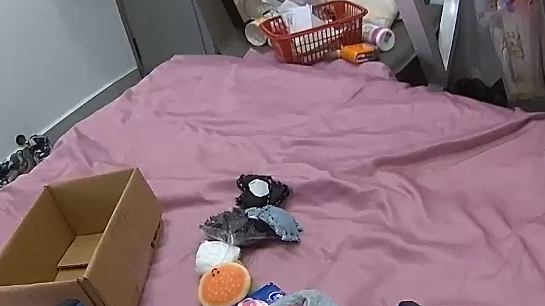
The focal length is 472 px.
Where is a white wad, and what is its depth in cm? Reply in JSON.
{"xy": [214, 255], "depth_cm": 50.4}
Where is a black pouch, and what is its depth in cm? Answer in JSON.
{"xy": [262, 191], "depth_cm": 57.6}
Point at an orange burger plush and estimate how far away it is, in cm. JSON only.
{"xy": [223, 287], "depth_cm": 46.5}
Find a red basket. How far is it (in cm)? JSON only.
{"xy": [317, 30], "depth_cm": 84.6}
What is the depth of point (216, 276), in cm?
47.3
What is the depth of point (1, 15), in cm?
148.3
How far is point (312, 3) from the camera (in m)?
0.983
